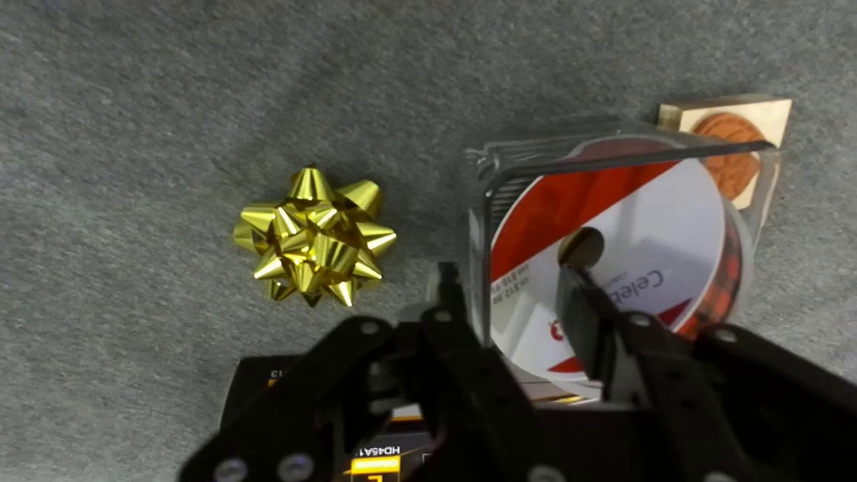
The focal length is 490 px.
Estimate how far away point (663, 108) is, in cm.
22.7
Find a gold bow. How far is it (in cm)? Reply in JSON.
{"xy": [317, 238], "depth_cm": 21.4}
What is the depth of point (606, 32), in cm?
21.1
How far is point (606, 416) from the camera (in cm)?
9.5
